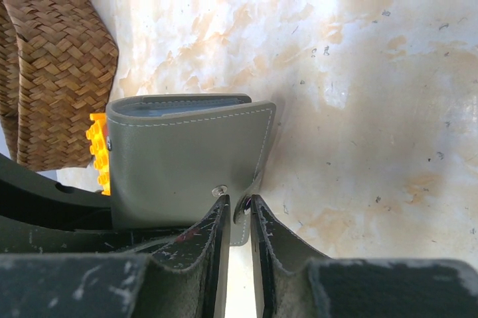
[request] Does the grey card holder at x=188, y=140 lie left or right of the jaws?
[reply] Left
[request] How far is the brown woven tray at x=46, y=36 displaced sideways from the gripper fingers? No need to be exact.
[reply] Left: 17 centimetres
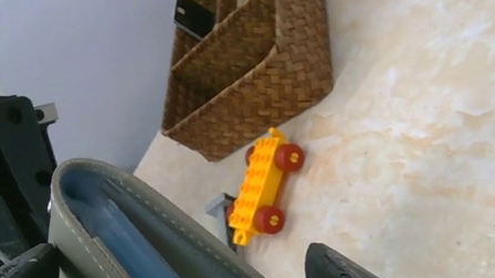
[request] Does the brown woven tray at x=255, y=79 lie left or right of the jaws?
[reply] Right
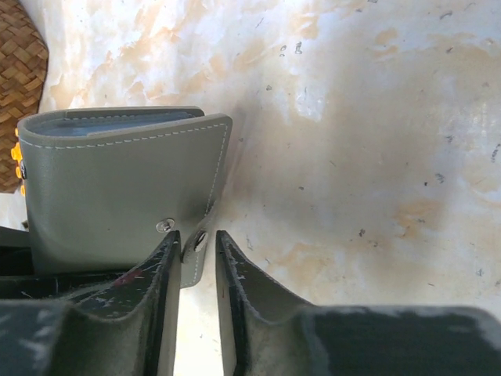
[request] Does the grey card holder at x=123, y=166 lie left or right of the jaws?
[reply] Left
